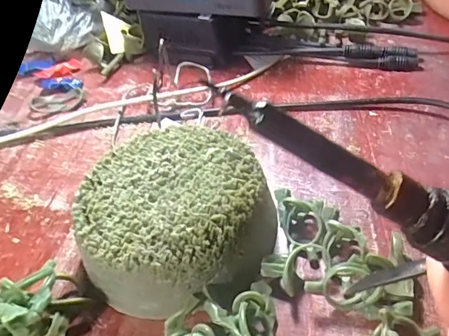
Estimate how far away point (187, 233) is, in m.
0.210
